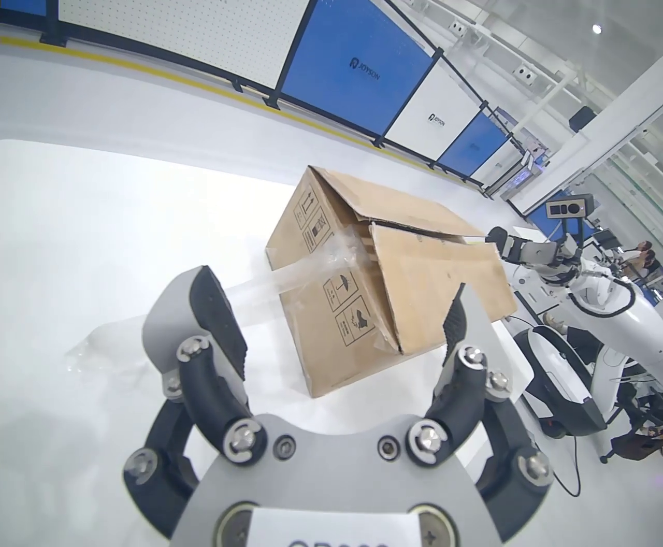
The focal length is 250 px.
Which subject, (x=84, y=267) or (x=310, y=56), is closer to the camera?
(x=84, y=267)

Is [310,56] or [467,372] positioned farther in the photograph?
[310,56]

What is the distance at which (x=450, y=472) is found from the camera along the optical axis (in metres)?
0.053

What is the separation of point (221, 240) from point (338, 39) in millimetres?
2516

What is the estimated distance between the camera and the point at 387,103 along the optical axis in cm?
270.8

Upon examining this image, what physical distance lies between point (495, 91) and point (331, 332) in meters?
6.725

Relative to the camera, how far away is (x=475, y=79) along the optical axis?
4.810 metres

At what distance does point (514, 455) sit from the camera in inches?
2.49

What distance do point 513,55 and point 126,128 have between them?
21.474 feet

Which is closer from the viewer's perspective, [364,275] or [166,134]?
[364,275]

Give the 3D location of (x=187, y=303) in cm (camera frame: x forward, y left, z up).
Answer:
(8.2, 5.0, -1.0)

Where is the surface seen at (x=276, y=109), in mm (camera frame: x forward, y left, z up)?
(2168, 544, 1474)

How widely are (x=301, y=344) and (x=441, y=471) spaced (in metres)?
0.275

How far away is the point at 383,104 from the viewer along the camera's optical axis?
8.843 ft

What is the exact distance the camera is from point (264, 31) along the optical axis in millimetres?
1737

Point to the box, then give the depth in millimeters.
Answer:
[394, 274], 228 millimeters

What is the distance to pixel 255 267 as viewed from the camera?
37.5cm

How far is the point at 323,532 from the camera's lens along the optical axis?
0.141 ft
